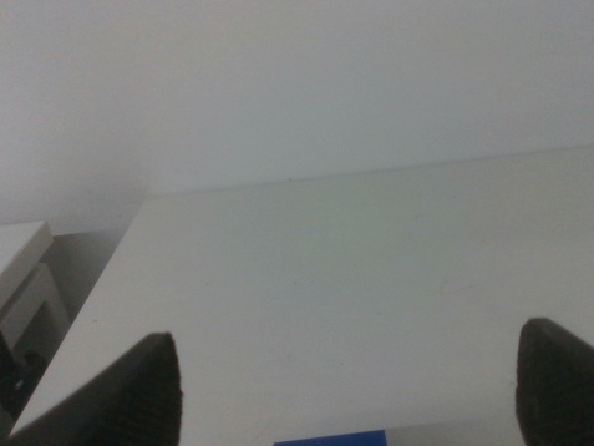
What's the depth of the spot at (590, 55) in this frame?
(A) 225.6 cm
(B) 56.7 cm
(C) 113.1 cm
B

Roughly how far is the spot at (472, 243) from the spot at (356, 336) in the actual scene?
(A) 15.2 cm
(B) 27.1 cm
A

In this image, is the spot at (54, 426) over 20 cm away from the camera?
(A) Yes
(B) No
B

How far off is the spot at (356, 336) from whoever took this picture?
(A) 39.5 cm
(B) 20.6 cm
A

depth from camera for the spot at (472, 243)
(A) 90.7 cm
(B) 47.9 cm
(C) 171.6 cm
B

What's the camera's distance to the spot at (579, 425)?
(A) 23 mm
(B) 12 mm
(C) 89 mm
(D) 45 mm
C

